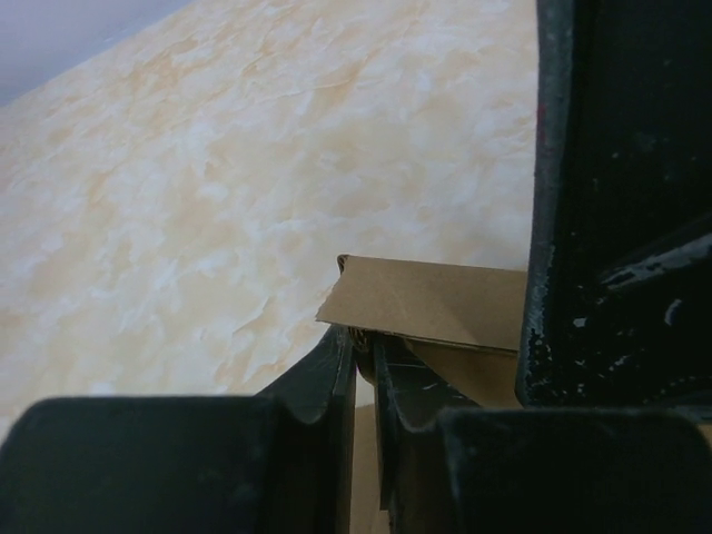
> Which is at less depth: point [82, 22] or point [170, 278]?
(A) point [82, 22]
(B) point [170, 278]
B
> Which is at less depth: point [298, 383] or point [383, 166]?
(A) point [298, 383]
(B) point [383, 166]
A
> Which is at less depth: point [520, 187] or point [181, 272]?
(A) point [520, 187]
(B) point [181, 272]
A
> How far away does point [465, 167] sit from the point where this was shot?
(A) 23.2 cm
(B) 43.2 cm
A
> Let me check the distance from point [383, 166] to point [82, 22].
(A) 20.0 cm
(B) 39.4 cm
B
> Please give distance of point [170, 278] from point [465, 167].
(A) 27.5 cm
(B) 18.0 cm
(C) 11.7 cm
B
